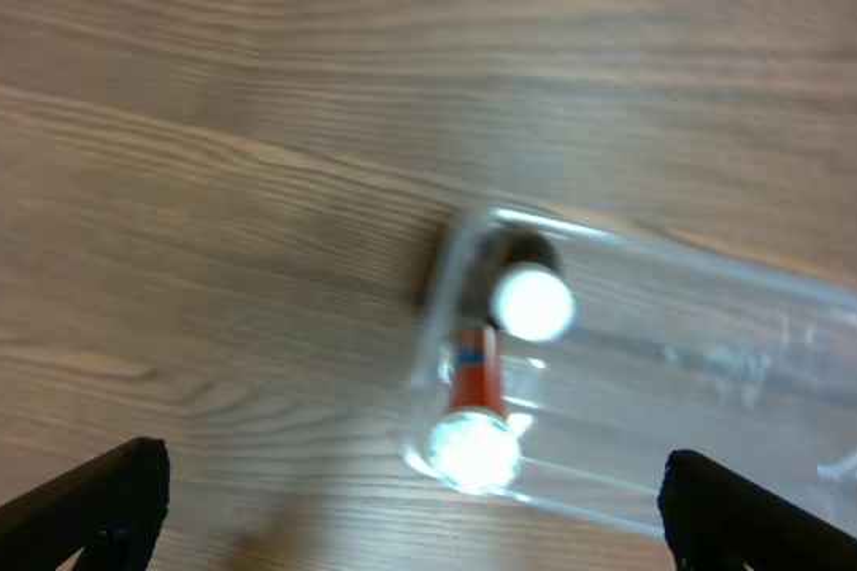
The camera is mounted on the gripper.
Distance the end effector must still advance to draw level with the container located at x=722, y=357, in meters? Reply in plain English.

Moving straight along its axis, the tool tip reaches the level of the container located at x=722, y=357 after 0.202 m.

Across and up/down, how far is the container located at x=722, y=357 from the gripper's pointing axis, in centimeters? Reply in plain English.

Aligning the claw with the container located at x=722, y=357 in gripper coordinates takes 19.6 cm to the right and 11.1 cm down.

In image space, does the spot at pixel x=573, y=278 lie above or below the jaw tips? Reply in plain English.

The spot at pixel x=573, y=278 appears above the jaw tips in the photo.

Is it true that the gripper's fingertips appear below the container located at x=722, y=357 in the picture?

Yes.

